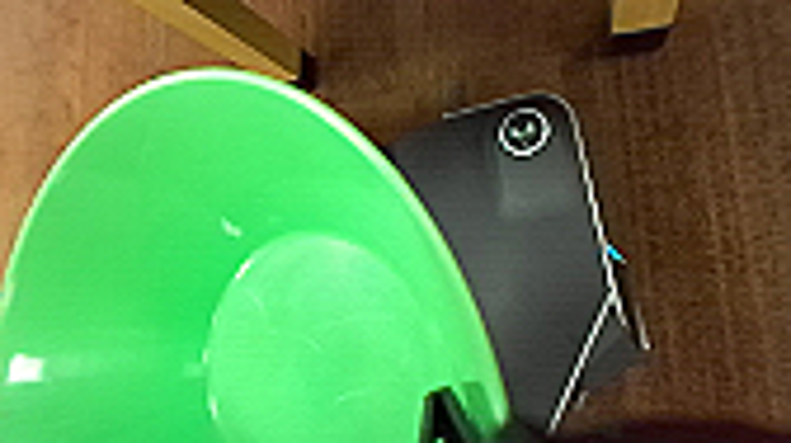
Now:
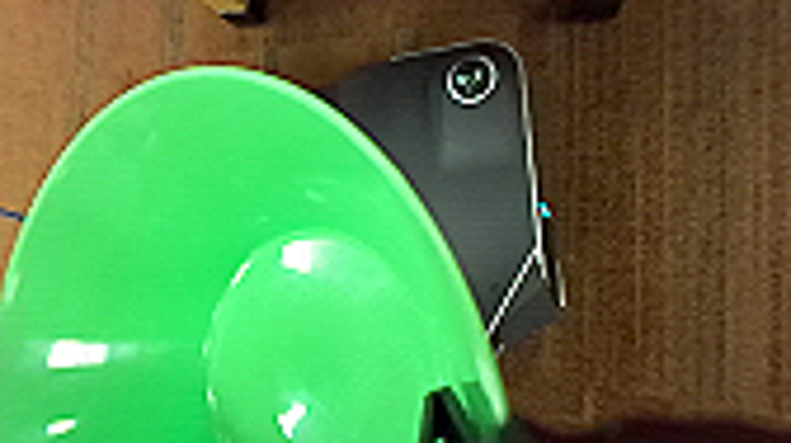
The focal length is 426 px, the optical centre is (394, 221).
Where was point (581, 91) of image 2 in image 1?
[635, 122]
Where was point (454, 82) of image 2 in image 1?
[506, 134]
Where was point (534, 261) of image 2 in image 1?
[611, 308]
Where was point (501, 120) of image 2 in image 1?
[559, 171]
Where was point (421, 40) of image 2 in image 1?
[469, 95]
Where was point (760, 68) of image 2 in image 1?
out of view
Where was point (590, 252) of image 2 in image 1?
[668, 285]
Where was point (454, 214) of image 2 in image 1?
[521, 264]
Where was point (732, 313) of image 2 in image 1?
out of view
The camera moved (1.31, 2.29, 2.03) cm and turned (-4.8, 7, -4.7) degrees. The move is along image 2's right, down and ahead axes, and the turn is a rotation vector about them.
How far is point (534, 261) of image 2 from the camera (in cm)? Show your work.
Match in image 1: (611, 308)
Lens distortion: small
Corrected for the turn = (611, 308) rotated by (4.8, -7, 4.7) degrees = (541, 282)
Disparity in y = 282 - 261 = 21 px
Pixels from centre = 282 - 221 = 61 px
Depth = (focal length × move down - pixels from centre × move ahead) / disparity = (426 × 2.29 - 61 × 2.03) / 21 = (975.54 - 123.83) / 21 = 851.71 / 21 = 40.6 cm
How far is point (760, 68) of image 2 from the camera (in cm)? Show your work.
Match in image 1: out of view, so can't triangulate
Estimated depth ≈ 61.4 cm
